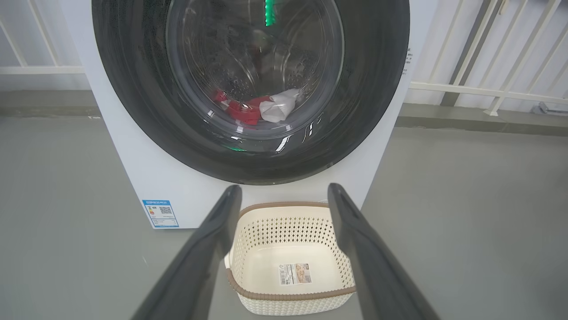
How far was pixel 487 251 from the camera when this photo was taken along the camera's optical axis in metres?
0.666

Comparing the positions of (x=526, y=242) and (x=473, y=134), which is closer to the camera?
(x=526, y=242)

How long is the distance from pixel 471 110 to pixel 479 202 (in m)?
1.098

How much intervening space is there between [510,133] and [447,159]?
85.3 cm

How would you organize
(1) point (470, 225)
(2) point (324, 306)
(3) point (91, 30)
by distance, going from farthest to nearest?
(1) point (470, 225), (2) point (324, 306), (3) point (91, 30)

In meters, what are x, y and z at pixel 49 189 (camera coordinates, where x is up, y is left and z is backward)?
(-0.056, 0.868, -0.758)

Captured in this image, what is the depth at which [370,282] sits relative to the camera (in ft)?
0.207

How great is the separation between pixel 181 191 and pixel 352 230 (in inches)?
21.82

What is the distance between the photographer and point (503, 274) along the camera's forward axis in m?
0.608

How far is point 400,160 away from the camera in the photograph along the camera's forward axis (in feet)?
3.530

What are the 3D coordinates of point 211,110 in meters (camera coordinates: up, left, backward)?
(0.140, 0.162, -0.482)

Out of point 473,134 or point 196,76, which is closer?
point 196,76

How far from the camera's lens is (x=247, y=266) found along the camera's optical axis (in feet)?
1.914

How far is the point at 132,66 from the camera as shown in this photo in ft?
1.145

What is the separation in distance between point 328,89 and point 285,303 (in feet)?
1.389

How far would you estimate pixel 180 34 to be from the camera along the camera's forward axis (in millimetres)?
381

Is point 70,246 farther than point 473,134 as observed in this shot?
No

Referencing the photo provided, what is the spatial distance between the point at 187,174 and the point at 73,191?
1.921ft

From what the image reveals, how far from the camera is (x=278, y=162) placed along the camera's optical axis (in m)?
0.465

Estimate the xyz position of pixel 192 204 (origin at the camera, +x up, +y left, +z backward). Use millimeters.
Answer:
(-83, 246, -582)

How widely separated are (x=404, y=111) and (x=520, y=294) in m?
1.152

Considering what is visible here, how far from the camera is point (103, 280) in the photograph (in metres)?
0.529

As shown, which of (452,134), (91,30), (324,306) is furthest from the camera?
(452,134)
